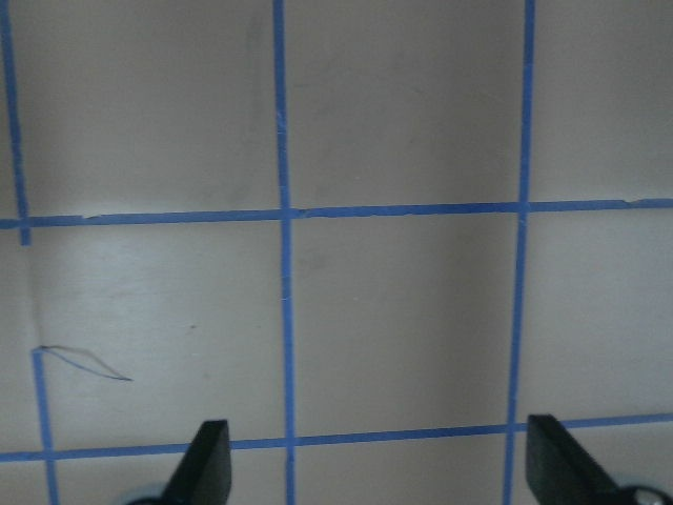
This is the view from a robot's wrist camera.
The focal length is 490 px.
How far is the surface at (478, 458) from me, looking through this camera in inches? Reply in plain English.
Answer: 21.0 inches or so.
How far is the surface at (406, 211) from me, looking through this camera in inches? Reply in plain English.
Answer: 19.0 inches or so.
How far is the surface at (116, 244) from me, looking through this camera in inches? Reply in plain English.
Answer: 18.4 inches or so.
